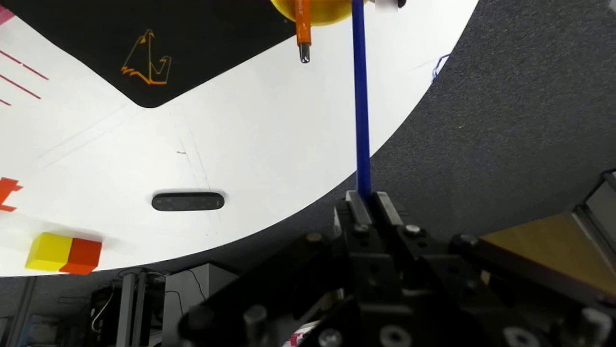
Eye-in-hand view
Which is farther from the spot the photo was taken from, point column 586, row 154 or point column 545, row 127?
=> point column 586, row 154
Distance from camera to point column 541, row 145: does it exceed 17ft?
=> No
I'd like the distance from the camera to point column 37, row 222. Give it in feet.
=> 2
Please identify which of point column 480, row 157 and point column 493, row 42 is nearest the camera.
=> point column 493, row 42
Distance of point column 173, row 267 from the lens? Give it in feet.
=> 11
Not the pixel distance, the real one: how far is point column 493, row 42 from point column 586, row 154? Give it in feet.
=> 5
